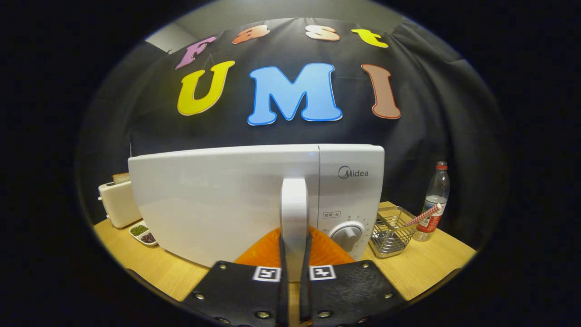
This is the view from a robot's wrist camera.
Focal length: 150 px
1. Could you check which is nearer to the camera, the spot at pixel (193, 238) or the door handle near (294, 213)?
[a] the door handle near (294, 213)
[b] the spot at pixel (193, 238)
a
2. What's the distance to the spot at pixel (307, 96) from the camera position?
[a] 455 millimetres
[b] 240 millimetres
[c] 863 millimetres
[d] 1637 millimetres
a
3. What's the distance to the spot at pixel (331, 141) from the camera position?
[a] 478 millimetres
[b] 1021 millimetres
a
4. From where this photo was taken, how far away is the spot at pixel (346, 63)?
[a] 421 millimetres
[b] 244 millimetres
a
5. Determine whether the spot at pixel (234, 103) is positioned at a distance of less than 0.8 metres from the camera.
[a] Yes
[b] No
a
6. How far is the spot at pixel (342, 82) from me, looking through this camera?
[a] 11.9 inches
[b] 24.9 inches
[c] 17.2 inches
c
